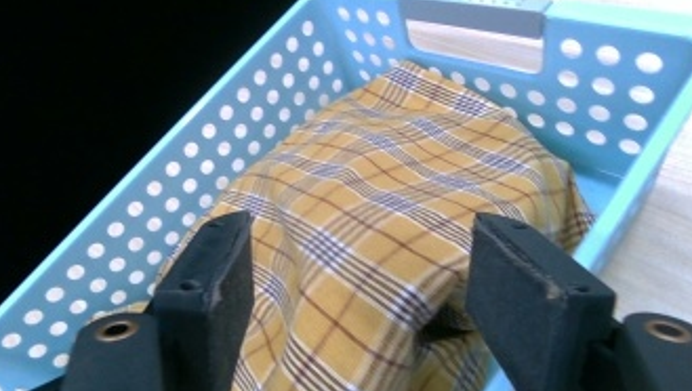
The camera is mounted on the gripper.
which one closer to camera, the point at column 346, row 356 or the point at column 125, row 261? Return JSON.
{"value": "point at column 346, row 356"}
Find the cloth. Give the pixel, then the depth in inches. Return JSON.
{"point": [379, 192], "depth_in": 7}
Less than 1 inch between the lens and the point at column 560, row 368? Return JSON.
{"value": false}
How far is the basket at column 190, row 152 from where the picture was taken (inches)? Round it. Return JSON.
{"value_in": 10}
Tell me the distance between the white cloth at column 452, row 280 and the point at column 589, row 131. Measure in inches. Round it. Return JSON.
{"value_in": null}
